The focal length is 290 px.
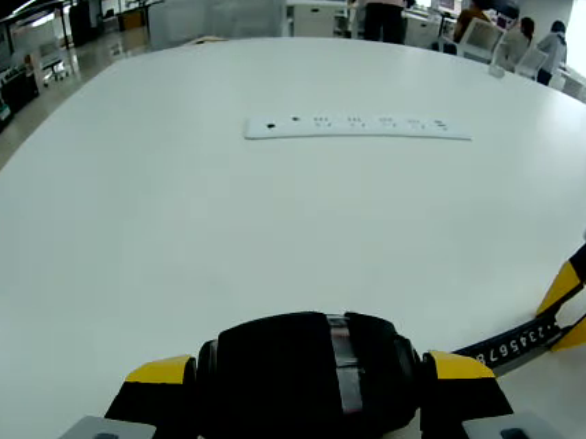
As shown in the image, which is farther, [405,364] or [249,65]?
[249,65]

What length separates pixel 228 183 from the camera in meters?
0.263

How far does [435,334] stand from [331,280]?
79 mm

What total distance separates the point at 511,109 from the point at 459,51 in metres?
2.738

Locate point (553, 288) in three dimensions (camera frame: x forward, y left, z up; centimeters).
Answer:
(14.3, -18.7, -5.2)

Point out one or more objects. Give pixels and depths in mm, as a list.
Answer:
- black tape measure case (308, 383): 70 mm

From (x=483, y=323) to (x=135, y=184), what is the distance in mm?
328

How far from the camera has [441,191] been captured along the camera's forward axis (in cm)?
25.9

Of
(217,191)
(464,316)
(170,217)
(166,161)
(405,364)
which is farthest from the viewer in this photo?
(166,161)

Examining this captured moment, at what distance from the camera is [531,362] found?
13.3cm

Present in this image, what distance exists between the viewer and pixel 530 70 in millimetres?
2438

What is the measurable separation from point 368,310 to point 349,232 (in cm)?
6.7

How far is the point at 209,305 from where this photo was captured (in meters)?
0.177

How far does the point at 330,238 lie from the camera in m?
0.217

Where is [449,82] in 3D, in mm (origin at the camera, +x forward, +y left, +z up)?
(531, -345, 309)

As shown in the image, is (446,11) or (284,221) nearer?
(284,221)

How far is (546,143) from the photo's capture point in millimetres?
375

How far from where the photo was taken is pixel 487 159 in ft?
1.009
